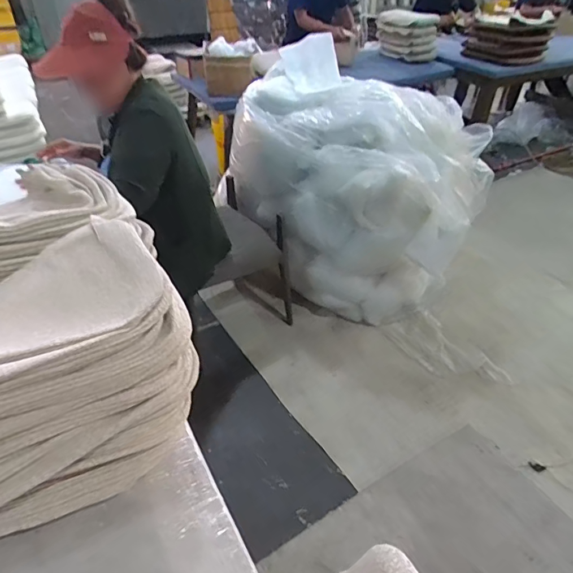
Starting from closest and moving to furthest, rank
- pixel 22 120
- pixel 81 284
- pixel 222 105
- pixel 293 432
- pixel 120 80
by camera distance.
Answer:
1. pixel 81 284
2. pixel 120 80
3. pixel 293 432
4. pixel 22 120
5. pixel 222 105

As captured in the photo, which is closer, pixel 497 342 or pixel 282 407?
pixel 282 407

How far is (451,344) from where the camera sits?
1.959 m

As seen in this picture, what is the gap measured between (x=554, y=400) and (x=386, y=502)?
0.825m

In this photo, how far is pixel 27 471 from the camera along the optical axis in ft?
1.746

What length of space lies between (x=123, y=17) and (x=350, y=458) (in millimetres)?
1551

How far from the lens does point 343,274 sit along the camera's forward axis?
1.854 meters

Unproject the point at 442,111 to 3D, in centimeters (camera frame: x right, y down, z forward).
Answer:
(60.8, -68.2, 170.7)

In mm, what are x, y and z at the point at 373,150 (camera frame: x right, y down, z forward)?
(289, -453, 1463)

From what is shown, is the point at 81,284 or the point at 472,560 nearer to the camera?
the point at 81,284

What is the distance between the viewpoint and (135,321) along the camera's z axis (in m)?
0.550

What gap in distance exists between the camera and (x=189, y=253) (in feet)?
4.703

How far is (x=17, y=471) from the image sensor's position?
52.5cm

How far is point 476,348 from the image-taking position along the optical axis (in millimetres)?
1933

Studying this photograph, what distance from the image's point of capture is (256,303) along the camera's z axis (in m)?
2.019

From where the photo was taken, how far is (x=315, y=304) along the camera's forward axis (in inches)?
79.38

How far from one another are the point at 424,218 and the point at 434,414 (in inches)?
29.47

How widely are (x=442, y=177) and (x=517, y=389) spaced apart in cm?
91.6

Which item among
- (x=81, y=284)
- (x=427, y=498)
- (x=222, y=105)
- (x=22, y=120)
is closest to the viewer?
(x=81, y=284)

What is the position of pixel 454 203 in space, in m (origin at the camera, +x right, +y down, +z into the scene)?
(0.607, -0.301, 1.584)

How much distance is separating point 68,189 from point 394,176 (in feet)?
3.397

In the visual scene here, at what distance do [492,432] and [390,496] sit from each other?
516 mm

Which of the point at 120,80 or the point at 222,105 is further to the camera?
the point at 222,105
